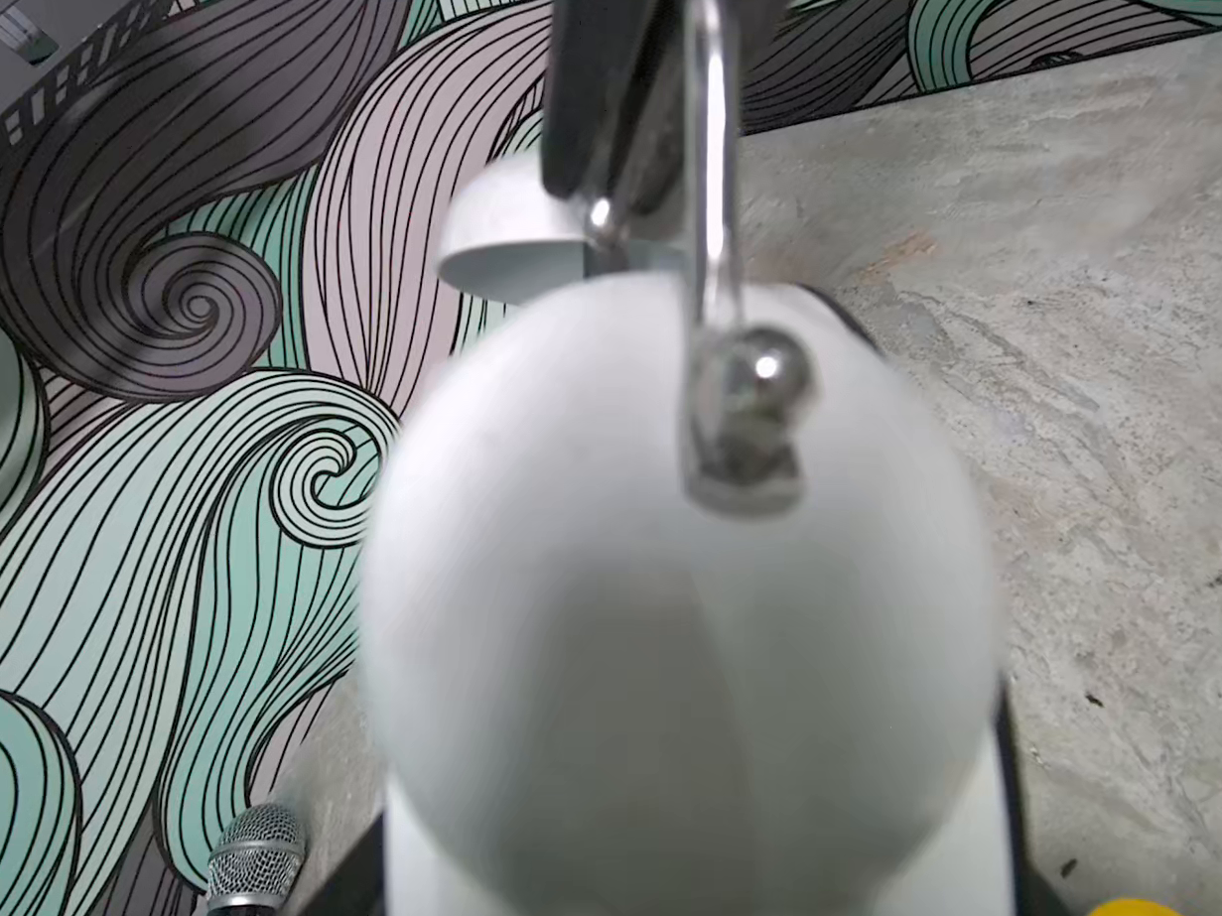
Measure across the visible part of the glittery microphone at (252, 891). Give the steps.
Physical size ≈ 4.4 cm
Edges: (209, 882), (285, 899)
Apparent size = sqrt((285 - 209)^2 + (899 - 882)^2) = 78 px
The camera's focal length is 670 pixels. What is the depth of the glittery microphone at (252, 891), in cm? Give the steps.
Distance from the camera = focal length * physical size / apparent size = 670 * 4.4 / 78 = 37.8 cm
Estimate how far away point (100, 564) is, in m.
0.43
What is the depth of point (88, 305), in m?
0.41
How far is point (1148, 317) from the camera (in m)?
0.30
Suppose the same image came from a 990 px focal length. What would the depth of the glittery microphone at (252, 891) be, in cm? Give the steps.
Distance from the camera = focal length * physical size / apparent size = 990 * 4.4 / 78 = 55.8 cm
